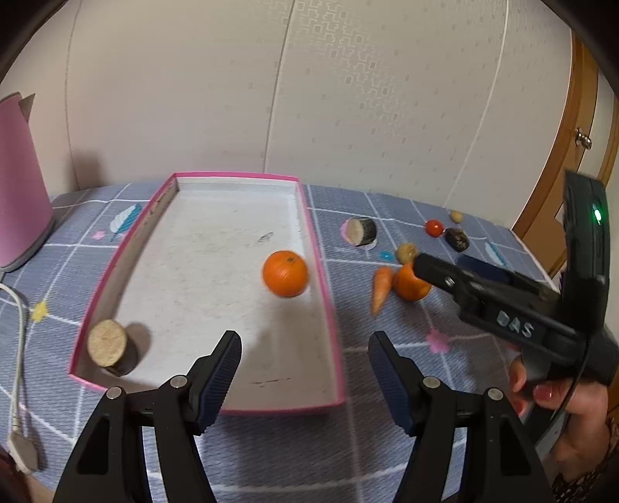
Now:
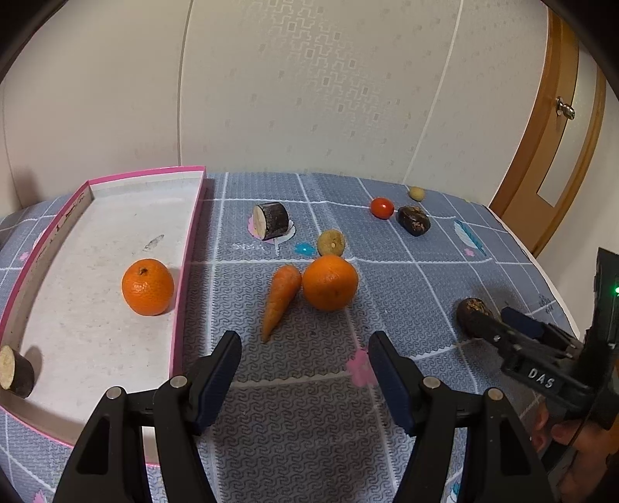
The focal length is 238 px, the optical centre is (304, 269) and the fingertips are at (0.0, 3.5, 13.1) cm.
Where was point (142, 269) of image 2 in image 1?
[288, 259]
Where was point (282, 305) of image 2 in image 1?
[385, 294]
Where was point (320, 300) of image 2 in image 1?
[409, 294]
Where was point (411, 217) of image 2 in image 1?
[456, 237]
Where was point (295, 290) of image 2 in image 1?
[392, 284]
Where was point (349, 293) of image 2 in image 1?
[427, 290]
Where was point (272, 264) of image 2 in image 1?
[369, 265]
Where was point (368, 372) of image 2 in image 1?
[440, 344]
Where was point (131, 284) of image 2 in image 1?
[280, 270]
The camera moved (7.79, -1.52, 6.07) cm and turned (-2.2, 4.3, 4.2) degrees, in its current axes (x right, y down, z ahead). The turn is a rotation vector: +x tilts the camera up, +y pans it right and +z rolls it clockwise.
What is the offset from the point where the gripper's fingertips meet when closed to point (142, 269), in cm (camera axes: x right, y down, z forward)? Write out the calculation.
Match in image 1: (288, 259)
Lens distortion: too large to triangulate
Depth by eye ≈ 12.8 cm
Right of the camera ≈ -10.5 cm
Down from the camera ≈ 0.0 cm
Offset = (right, down, depth) − fingertips = (-10.5, 0.0, 12.8) − (0.0, 3.5, 13.1) = (-10.5, -3.5, -0.3) cm
Would the fingertips close on that exact spot? no
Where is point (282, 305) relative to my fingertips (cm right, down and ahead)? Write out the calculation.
Match in image 1: (385, 294)
Lens distortion: small
With the camera's turn undone = (385, 294) rotated by (2.2, -4.3, -4.2) degrees = (367, 279)
Shift in x = 367 − 282 = 85 px
Pixels from centre = 367 − 304 = 63 px
Depth = (focal length × move right − pixels from centre × move ahead) / shift = (238 × 7.79 − 63 × 6.07) / 85 = (1854.02 − 382.41) / 85 = 1471.61 / 85 = 17.3 cm
Right of the camera = (x − centre x) × depth / focal length = (282 − 304) × 17.3 / 238 = -1.6 cm
Down from the camera = (y − centre y) × depth / focal length = (305 − 269) × 17.3 / 238 = 2.6 cm
Offset = (right, down, depth) − fingertips = (-1.6, 2.6, 17.3) − (0.0, 3.5, 13.1) = (-1.6, -0.9, 4.2) cm
Would the fingertips close on that exact spot? no
